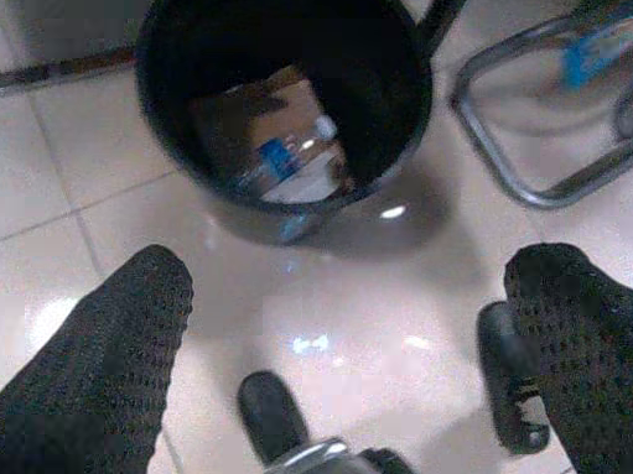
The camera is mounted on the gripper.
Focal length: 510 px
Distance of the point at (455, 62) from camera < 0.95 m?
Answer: yes
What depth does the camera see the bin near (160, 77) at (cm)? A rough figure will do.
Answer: Depth: 45 cm.
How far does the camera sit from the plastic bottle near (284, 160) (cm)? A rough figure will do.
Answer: About 58 cm.
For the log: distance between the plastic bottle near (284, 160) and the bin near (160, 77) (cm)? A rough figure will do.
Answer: It's about 18 cm.
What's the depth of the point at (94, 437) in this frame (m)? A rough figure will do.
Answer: About 0.06 m from the camera.
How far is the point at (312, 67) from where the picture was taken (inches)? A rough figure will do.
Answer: The camera is 24 in from the point at (312, 67).
